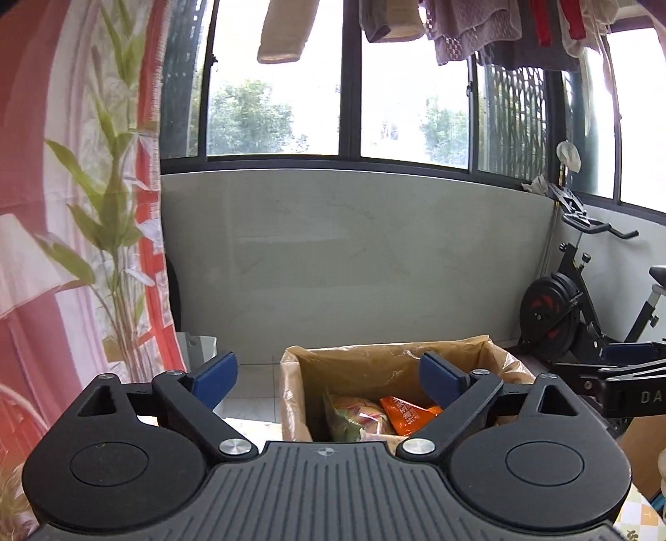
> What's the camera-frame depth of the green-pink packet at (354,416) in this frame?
0.36 m
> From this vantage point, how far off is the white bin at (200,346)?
1.12 m
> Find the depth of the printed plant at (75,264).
0.38 m
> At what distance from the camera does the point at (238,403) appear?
1.34 m
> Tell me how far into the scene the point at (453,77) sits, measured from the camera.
1.40 m
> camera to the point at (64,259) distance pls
0.35 m
